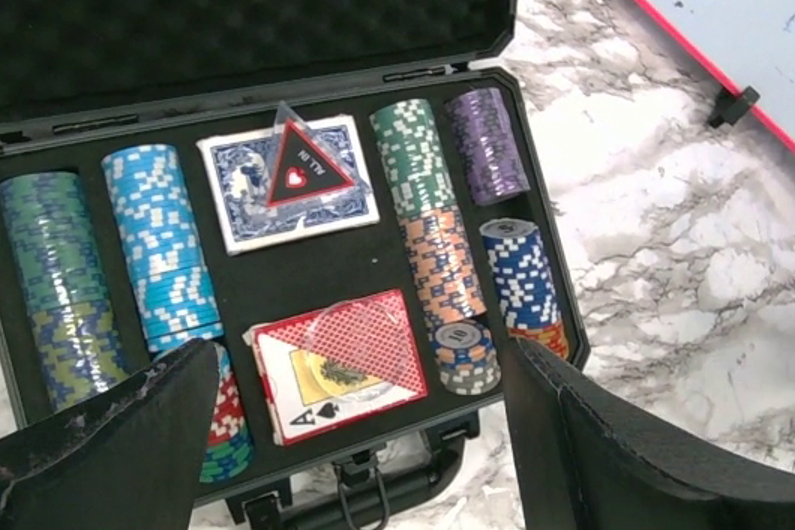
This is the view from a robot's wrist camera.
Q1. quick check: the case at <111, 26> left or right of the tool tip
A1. left

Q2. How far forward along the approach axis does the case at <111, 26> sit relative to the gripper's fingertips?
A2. 23.8 centimetres

